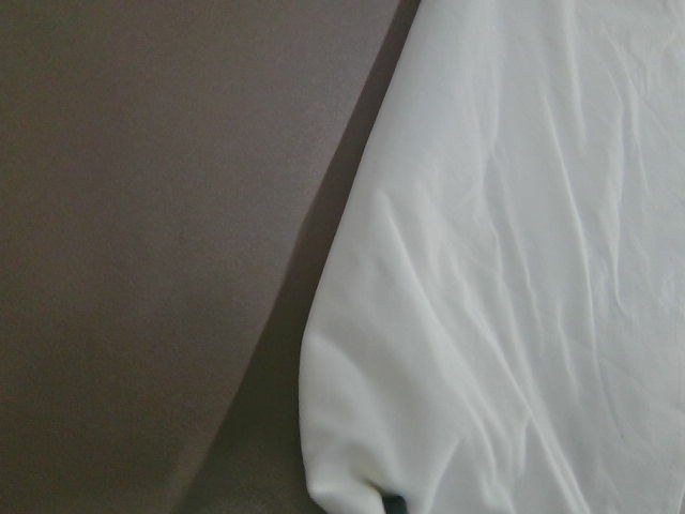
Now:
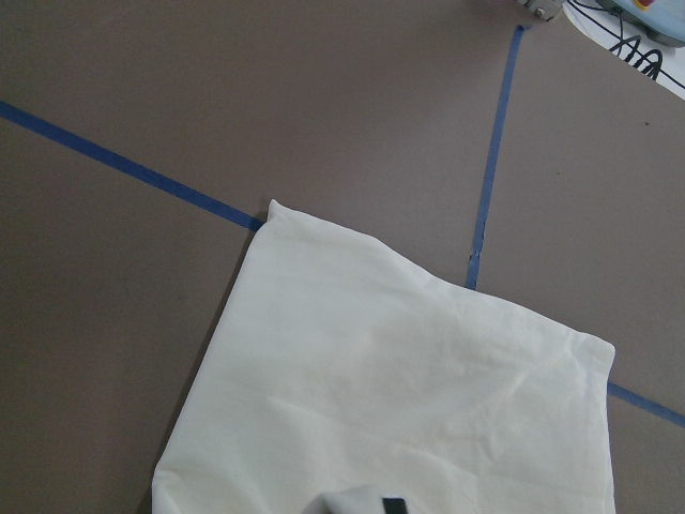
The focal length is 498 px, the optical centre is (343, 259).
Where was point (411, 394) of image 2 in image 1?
[552, 151]
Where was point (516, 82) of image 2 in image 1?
out of view
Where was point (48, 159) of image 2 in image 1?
out of view
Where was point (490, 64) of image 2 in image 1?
out of view
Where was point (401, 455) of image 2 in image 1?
[540, 212]
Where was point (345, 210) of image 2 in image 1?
out of view
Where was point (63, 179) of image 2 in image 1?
out of view
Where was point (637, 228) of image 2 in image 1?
out of view
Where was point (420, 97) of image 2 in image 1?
out of view
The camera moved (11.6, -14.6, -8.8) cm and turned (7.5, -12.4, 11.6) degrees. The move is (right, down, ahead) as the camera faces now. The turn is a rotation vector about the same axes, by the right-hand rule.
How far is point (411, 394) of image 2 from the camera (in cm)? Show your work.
In image 1: (552, 151)
Lens distortion: small
Corrected for the turn = (552, 151) rotated by (-7.5, 12.4, -11.6) degrees = (662, 154)
Shift in x = 662 - 411 = 251 px
Pixels from centre = 662 - 343 = 319 px
Depth = (focal length * move right - pixels from centre * move ahead) / shift = (498 * 11.6 - 319 * (-8.8)) / 251 = (5776.8 - (-2807.2)) / 251 = 8584 / 251 = 34.2 cm
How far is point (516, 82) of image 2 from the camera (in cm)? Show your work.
In image 1: out of view, so can't triangulate
Depth by eye ~ 50.5 cm
